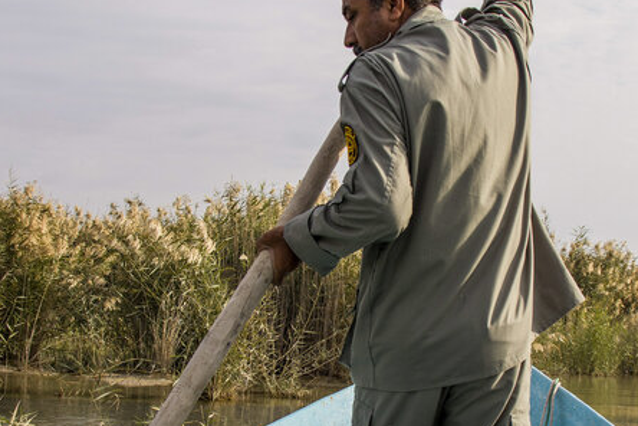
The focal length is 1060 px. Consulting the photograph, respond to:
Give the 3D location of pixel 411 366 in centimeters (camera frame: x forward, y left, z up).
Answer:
(236, -21, -35)

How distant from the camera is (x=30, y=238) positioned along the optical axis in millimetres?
7727

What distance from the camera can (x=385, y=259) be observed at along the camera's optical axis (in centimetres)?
243

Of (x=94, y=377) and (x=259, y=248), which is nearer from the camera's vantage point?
(x=259, y=248)

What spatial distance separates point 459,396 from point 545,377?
1294 mm

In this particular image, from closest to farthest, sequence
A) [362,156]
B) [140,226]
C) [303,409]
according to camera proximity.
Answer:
[362,156]
[303,409]
[140,226]

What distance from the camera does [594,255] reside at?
54.2 feet

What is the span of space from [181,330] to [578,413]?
4.91m

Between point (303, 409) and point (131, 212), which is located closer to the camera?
point (303, 409)

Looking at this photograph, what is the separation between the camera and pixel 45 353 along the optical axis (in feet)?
26.7

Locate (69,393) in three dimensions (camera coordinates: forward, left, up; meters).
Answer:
(7.71, 1.79, -1.30)

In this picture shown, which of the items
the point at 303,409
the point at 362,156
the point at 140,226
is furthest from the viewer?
the point at 140,226

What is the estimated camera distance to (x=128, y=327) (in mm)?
7941

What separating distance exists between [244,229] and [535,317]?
20.1 ft

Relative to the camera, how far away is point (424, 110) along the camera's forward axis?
2.31 m

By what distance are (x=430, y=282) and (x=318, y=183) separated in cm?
79

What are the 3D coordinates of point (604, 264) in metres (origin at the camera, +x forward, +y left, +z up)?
(16.49, -4.52, -0.80)

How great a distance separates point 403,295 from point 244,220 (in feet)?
21.2

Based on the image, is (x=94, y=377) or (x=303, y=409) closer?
(x=303, y=409)

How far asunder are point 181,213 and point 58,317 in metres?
1.22

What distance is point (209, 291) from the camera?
24.7 feet

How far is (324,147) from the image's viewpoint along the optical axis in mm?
3119

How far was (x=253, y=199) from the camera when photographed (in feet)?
29.6
